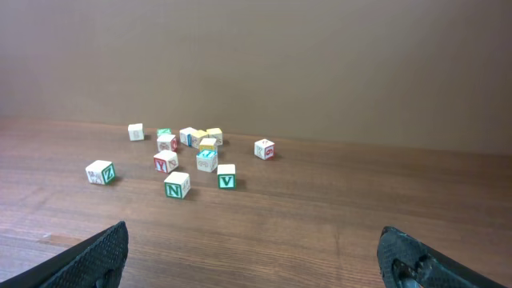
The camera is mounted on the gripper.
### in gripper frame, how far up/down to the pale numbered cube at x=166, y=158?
The up/down move of the end effector in its own frame that lines it up with the pale numbered cube at x=166, y=158 is 15cm down.

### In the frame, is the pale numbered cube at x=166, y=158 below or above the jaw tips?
In the frame, the pale numbered cube at x=166, y=158 is above the jaw tips.

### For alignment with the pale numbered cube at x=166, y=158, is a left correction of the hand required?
Yes.

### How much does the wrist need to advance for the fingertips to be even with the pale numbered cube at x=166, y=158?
The approach depth from the fingertips to the pale numbered cube at x=166, y=158 is about 35cm.

